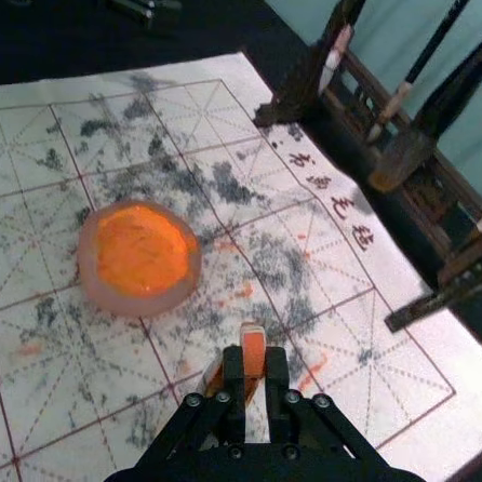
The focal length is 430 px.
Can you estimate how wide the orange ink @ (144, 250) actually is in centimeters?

7.0 centimeters wide.

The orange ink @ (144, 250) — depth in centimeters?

Estimated at 33.4 centimeters.

